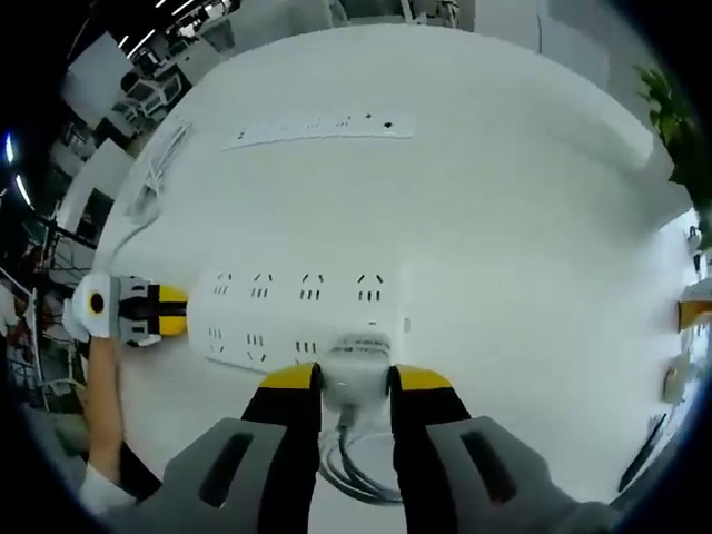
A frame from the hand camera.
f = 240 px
Compared to the spot at (x=464, y=346), how much farther from the lens is the spot at (x=348, y=245)? Answer in a sentence.
Answer:
Taking the spot at (x=464, y=346) as the reference, the spot at (x=348, y=245) is farther away by 0.040 m.
What depth does the camera see the spot at (x=539, y=217) at? Answer in a sentence.
Answer:
The z-distance from the camera to the spot at (x=539, y=217) is 0.185 m.
How much more distant than the spot at (x=504, y=149) is the spot at (x=195, y=117)? Answer in a sentence.
Answer:
The distance from the camera to the spot at (x=195, y=117) minus the distance to the spot at (x=504, y=149) comes out to 0.151 m.
Quick one: depth of the spot at (x=431, y=190)? Answer in a sentence.
Answer:
The depth of the spot at (x=431, y=190) is 0.211 m.
What's the depth of the spot at (x=403, y=119) in this frame? Answer in a sentence.
Answer:
The camera is separated from the spot at (x=403, y=119) by 0.246 m.
How far would I have to move to get from the spot at (x=195, y=117) to the spot at (x=464, y=346) in a straight line? Answer in a sentence.
Answer:
The real-world distance between the spot at (x=195, y=117) and the spot at (x=464, y=346) is approximately 0.637 m.
Between the spot at (x=431, y=190) and the spot at (x=348, y=245), what's the distance? Reply in plain English.
Answer:
Straight-line distance, the spot at (x=431, y=190) to the spot at (x=348, y=245): 0.095 m.
